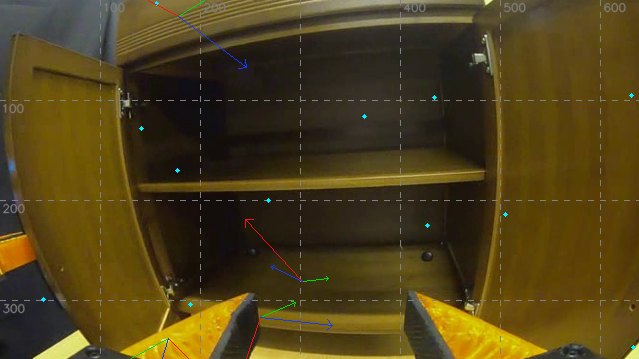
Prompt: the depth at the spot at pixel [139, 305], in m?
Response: 0.409

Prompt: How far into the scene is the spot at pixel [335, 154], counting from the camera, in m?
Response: 0.581

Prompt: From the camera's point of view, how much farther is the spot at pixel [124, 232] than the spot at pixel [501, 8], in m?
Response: 0.191

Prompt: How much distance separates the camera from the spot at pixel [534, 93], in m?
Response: 0.209

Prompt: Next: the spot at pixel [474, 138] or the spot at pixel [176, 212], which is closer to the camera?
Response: spot at pixel [474, 138]

